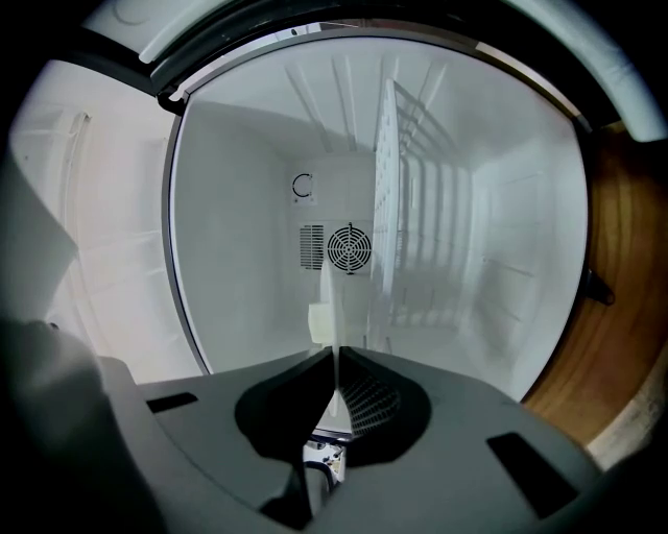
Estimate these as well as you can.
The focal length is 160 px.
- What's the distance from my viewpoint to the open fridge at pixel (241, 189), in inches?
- 7.7in
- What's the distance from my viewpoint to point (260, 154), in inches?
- 8.3in
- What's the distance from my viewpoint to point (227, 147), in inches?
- 6.1in
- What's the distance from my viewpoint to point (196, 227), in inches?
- 5.6in
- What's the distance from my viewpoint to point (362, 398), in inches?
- 3.0in
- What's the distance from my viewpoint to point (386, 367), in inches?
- 2.8in
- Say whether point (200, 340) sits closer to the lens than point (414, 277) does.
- yes
